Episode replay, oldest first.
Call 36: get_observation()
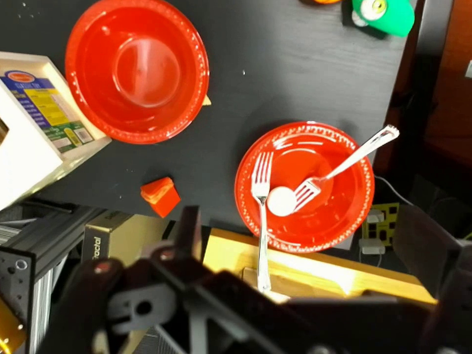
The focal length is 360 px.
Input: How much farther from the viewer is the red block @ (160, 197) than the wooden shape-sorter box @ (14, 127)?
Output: 125mm
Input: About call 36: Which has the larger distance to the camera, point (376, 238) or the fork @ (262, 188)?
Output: point (376, 238)
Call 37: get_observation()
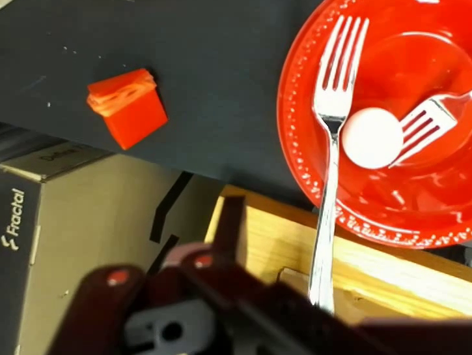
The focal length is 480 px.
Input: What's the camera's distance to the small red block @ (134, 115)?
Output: 326mm
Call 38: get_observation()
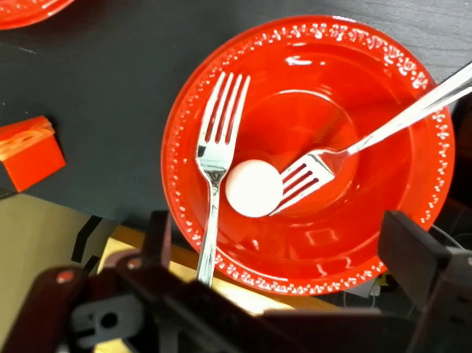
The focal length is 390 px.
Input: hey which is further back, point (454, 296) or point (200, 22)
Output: point (200, 22)
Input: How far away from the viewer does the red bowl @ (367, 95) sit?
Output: 255mm
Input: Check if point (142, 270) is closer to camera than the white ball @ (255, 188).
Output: yes
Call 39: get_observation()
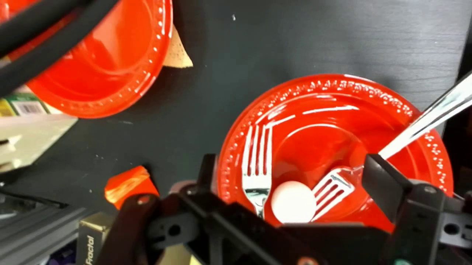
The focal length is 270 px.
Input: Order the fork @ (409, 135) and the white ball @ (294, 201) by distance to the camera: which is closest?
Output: the fork
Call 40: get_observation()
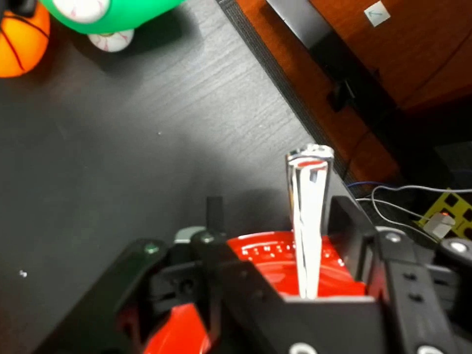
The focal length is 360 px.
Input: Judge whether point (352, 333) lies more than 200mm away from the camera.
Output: no
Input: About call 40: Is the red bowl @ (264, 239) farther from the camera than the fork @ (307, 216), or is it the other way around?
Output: the red bowl
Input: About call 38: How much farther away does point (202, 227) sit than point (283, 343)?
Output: 178mm
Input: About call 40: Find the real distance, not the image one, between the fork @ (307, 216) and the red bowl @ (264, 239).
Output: 40mm
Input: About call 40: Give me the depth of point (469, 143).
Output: 990mm
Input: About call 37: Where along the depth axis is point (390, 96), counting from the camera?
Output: 314mm
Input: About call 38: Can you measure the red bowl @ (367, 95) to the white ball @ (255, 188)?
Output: 93mm
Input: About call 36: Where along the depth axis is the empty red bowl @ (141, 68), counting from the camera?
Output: 479mm
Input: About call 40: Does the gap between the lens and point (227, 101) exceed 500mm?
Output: no
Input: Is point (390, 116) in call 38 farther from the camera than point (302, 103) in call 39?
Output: yes
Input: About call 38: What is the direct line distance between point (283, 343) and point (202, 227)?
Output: 181mm
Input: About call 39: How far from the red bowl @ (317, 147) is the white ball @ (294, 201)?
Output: 54mm
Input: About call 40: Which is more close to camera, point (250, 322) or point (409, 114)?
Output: point (250, 322)
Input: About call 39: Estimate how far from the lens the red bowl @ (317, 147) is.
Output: 251mm
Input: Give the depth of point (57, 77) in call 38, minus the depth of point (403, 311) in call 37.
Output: -77mm
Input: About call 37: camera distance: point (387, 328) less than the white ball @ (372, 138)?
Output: yes
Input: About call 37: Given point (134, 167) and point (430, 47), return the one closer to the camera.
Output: point (430, 47)
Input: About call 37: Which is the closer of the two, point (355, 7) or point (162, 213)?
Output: point (355, 7)
